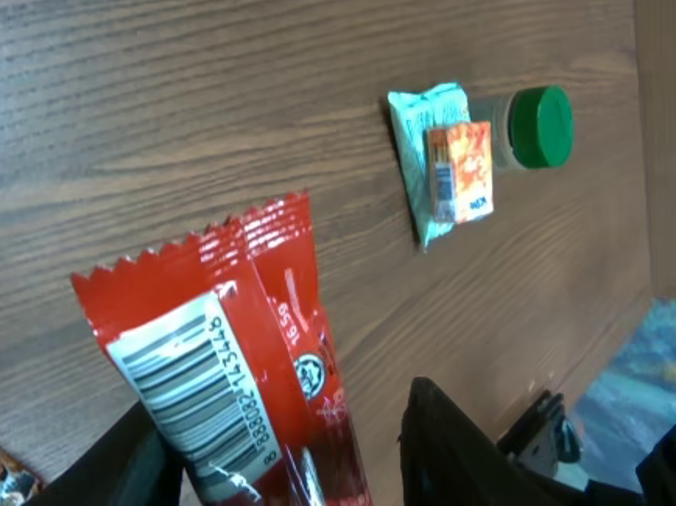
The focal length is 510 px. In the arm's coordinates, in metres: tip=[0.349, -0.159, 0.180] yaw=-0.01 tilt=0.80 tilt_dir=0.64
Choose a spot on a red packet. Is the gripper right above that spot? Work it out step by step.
Red packet: pixel (240, 358)
Spot straight below the gripper: (283, 405)
Error right in the picture ~ -0.017 m
Error up in the picture ~ 0.014 m
Picture right, in the arm's axes = (cos(yaw), sin(yaw)) = (cos(-0.01), sin(-0.01)) = (1.000, -0.010)
Picture up, in the arm's axes = (-sin(yaw), cos(yaw)) = (0.010, 1.000)
Move = error right * picture right + error up * picture up = -0.017 * (1.000, -0.010) + 0.014 * (0.010, 1.000) = (-0.017, 0.014) m
New position = tip + move = (0.349, -0.159) + (-0.017, 0.014) = (0.332, -0.145) m
Length of the move = sqrt((-0.017)**2 + 0.014**2) = 0.022 m
Lined up (within 0.02 m)? 0.022 >= 0.02, so no
